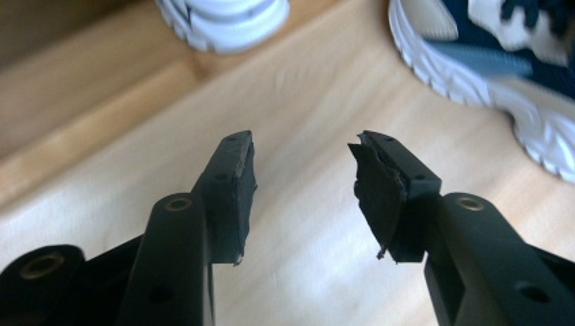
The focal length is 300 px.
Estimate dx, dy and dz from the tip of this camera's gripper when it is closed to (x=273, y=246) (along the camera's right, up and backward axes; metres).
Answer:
(-0.014, -0.059, -0.084)

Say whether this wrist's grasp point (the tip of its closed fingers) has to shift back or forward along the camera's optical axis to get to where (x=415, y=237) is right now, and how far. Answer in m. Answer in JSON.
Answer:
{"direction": "back", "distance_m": 0.023}

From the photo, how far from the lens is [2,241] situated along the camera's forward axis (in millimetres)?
172

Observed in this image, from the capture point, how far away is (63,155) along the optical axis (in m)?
0.180

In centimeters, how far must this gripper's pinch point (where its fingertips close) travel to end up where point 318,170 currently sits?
10.1

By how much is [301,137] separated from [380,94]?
0.072 meters

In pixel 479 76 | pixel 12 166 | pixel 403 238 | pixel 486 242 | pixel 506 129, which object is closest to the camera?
pixel 486 242

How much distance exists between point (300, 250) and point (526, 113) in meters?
0.193

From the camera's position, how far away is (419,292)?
0.199 metres

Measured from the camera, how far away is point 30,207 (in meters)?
0.177

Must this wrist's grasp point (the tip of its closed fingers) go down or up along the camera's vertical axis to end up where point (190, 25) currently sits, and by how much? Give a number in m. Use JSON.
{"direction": "up", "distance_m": 0.082}

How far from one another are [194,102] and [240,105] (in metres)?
0.032

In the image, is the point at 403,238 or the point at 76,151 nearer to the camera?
the point at 403,238

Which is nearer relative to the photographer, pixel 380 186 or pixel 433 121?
pixel 380 186

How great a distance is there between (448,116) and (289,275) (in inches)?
6.72

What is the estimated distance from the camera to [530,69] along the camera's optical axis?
0.606ft

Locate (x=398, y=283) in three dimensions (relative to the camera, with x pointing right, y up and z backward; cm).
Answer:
(7.5, -8.1, -19.9)

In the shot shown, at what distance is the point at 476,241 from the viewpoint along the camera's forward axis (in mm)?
61

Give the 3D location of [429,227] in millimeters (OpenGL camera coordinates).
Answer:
(40, -18, -83)

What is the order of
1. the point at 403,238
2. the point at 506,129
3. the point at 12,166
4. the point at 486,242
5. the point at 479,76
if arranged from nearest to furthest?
the point at 486,242
the point at 403,238
the point at 12,166
the point at 479,76
the point at 506,129

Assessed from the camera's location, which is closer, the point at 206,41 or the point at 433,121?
the point at 206,41

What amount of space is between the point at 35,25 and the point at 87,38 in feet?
0.110

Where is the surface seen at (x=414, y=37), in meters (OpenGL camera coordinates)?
(0.093, 0.093, -0.216)

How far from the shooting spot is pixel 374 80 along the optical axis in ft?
0.747

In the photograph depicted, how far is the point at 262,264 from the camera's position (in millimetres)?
189

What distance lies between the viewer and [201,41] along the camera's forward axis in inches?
7.53

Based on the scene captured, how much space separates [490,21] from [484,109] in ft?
0.244
